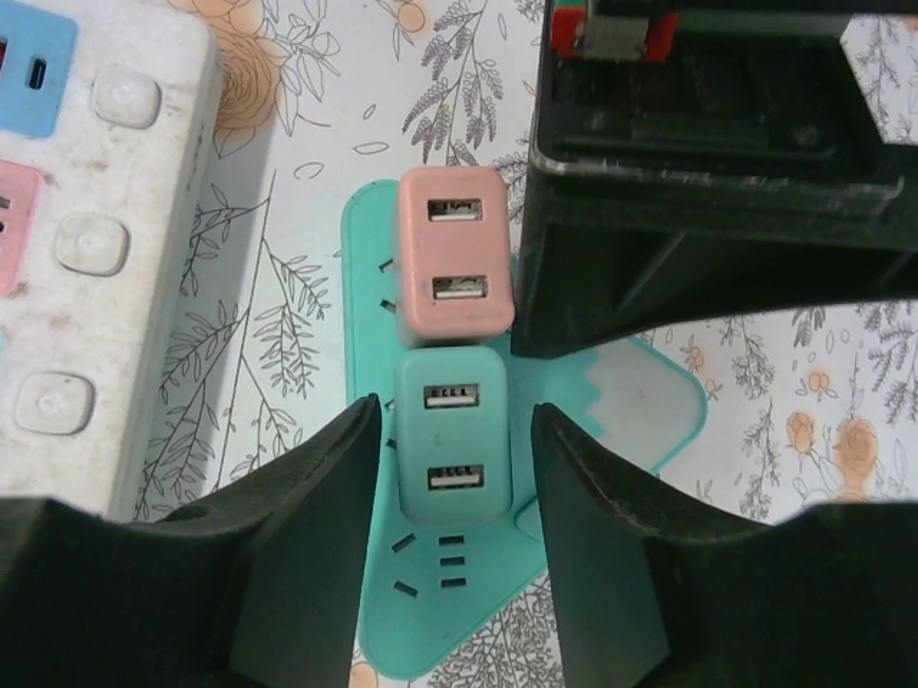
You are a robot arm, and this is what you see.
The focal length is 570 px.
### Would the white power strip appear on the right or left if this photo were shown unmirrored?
left

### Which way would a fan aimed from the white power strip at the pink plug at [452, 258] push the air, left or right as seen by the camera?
right

